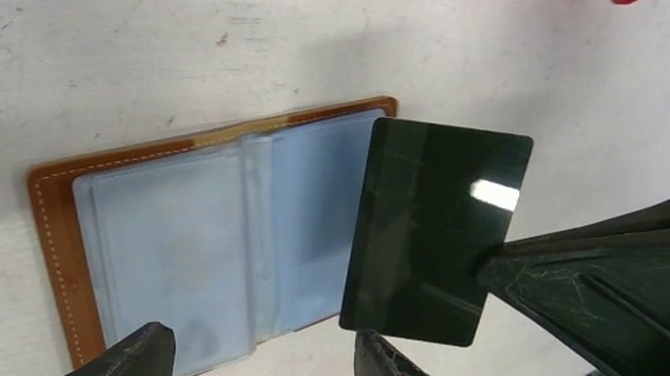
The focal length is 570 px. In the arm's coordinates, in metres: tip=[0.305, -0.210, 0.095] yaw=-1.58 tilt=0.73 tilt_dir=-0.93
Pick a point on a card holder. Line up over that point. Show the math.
Card holder: at (199, 248)
Spot straight below the gripper: (141, 238)
Error right in the picture ~ 0.023 m
Error up in the picture ~ -0.009 m
Picture right, in the arm's axes = (cos(yaw), sin(yaw)) = (cos(-1.58), sin(-1.58)) = (-0.009, -1.000)
Picture up, in the arm's axes = (-sin(yaw), cos(yaw)) = (1.000, -0.009)
Move = error right * picture right + error up * picture up = 0.023 * (-0.009, -1.000) + (-0.009) * (1.000, -0.009) = (-0.009, -0.023) m
New position = tip + move = (0.305, -0.210) + (-0.009, -0.023) = (0.296, -0.233) m
Distance to move = sqrt((-0.009)**2 + (-0.023)**2) = 0.025 m
Lined up to begin with (within 0.02 m)? 0.025 >= 0.02, so no
